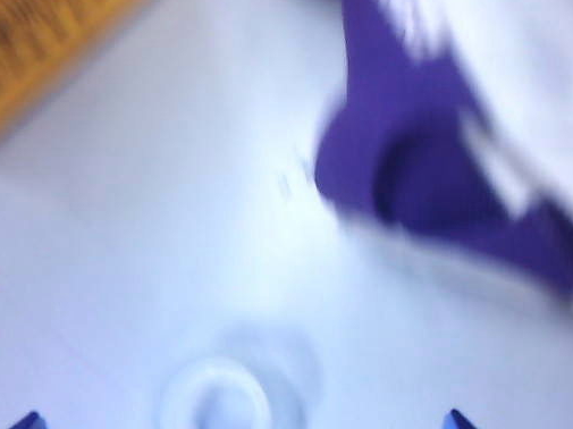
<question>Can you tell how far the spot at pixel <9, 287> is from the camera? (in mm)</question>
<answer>230</answer>
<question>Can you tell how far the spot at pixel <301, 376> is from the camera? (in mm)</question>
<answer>184</answer>
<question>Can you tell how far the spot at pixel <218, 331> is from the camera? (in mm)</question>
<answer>197</answer>
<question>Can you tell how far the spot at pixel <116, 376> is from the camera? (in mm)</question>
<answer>203</answer>
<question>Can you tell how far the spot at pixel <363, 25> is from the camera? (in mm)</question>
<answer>172</answer>
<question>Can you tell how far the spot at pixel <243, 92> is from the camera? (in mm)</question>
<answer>231</answer>
